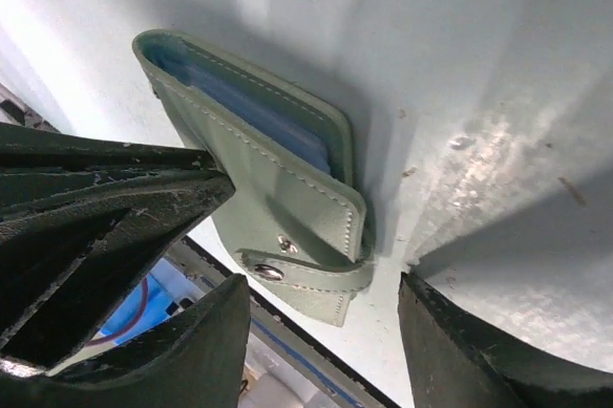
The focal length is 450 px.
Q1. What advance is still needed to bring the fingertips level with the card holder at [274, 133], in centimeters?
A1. 1.2 centimeters

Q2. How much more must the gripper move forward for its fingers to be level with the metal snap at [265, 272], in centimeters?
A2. 1.9 centimeters

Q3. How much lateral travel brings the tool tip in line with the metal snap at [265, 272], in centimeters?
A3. left: 2.4 centimeters

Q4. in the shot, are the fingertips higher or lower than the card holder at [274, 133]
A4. lower

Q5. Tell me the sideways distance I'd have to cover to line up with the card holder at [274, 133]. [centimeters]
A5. left: 1.3 centimeters

